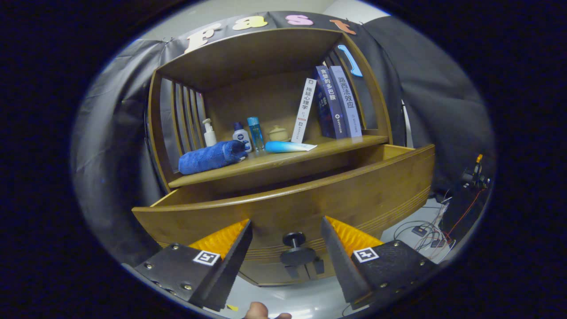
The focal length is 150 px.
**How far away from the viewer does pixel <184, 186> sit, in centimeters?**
Close to 28.8 cm.

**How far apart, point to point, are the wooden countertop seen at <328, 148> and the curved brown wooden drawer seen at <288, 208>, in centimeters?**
My estimate is 17.5 cm.

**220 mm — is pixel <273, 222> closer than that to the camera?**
Yes

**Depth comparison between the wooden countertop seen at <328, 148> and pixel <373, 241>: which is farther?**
The wooden countertop seen at <328, 148> is farther.

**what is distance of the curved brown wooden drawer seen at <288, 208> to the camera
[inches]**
Around 5.7 in.

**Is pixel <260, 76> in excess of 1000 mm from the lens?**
No

